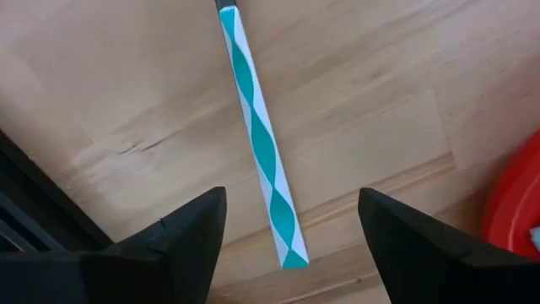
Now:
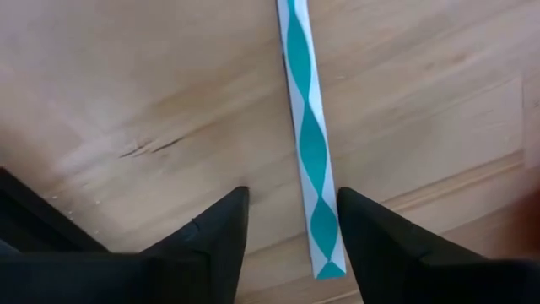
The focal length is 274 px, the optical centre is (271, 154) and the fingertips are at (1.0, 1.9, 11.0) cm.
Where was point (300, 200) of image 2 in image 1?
[261, 194]
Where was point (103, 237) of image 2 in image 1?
[106, 224]
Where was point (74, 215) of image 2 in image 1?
[83, 203]
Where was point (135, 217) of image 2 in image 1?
[131, 205]
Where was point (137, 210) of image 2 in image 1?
[132, 199]
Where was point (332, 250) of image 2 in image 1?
[291, 238]
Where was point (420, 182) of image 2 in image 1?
[366, 181]
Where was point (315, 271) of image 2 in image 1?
[281, 259]
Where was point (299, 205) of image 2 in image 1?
[262, 198]
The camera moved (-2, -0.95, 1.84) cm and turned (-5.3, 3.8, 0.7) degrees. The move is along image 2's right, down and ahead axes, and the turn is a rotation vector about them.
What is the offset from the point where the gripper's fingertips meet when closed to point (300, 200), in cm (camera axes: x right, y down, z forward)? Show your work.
Same point in image 1: (261, 194)
Lens distortion: small
Corrected for the turn = (261, 194) rotated by (5.3, -3.8, -0.7) degrees = (243, 169)
Shift in x = 243 - 300 = -57 px
Pixels from centre = 243 - 271 = -28 px
Depth = (focal length · move right - pixels from centre · move ahead) / shift = (274 · (-2) - (-28) · 1.84) / (-57) = (-548 - (-51.52)) / (-57) = -496.48 / (-57) = 8.7 cm
Right of the camera = (x - centre x) · depth / focal length = (300 - 271) · 8.7 / 274 = 0.9 cm
Down from the camera = (y - centre y) · depth / focal length = (200 - 154) · 8.7 / 274 = 1.5 cm
From the fingertips = (right, down, depth) - fingertips = (0.9, 1.5, 8.7) - (1.0, 1.9, 11.0) = (-0.1, -0.4, -2.3) cm
Would closing now pinch that exact spot? maybe
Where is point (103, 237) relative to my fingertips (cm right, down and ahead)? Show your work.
Same point in image 1: (106, 224)
Lens distortion: small
Corrected for the turn = (106, 224) rotated by (5.3, -3.8, -0.7) degrees = (85, 202)
Shift in y = 202 - 237 = -35 px
Pixels from centre = 202 - 154 = 48 px
Depth = (focal length · move down - pixels from centre · move ahead) / shift = (274 · (-0.95) - 48 · 1.84) / (-35) = (-260.3 - 88.32) / (-35) = -348.62 / (-35) = 10.0 cm
Right of the camera = (x - centre x) · depth / focal length = (103 - 271) · 10.0 / 274 = -6.1 cm
Down from the camera = (y - centre y) · depth / focal length = (237 - 154) · 10.0 / 274 = 3.0 cm
From the fingertips = (right, down, depth) - fingertips = (-6.1, 3.0, 10.0) - (1.0, 1.9, 11.0) = (-7.1, 1.1, -1.0) cm
Would closing now pinch that exact spot? no
